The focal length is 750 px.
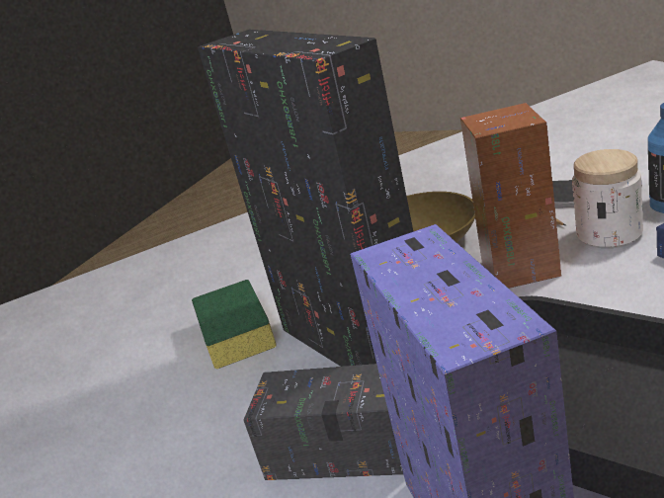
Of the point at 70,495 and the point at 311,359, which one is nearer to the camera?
the point at 70,495

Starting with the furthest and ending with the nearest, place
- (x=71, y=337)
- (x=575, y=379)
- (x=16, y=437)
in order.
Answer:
(x=71, y=337)
(x=16, y=437)
(x=575, y=379)

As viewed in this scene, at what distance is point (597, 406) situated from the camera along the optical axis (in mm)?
625

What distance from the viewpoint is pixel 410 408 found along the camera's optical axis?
1.582 ft

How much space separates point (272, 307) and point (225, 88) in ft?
0.984

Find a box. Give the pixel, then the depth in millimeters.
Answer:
(513, 194), 771 millimeters

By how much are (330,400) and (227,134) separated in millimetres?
284

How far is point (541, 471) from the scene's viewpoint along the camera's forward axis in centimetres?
41.8

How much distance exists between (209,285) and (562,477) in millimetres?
641

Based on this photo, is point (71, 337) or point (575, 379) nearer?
point (575, 379)

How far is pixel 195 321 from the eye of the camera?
91.4 cm

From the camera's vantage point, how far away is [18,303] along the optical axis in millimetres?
1070

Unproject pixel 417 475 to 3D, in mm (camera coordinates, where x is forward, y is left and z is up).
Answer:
(539, -61, -163)

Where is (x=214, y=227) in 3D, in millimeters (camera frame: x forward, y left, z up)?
(1154, 177, 32)

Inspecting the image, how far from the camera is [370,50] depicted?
0.579m

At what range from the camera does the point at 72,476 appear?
71.0 centimetres

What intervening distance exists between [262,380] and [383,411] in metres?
0.124

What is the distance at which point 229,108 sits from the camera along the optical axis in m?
0.708
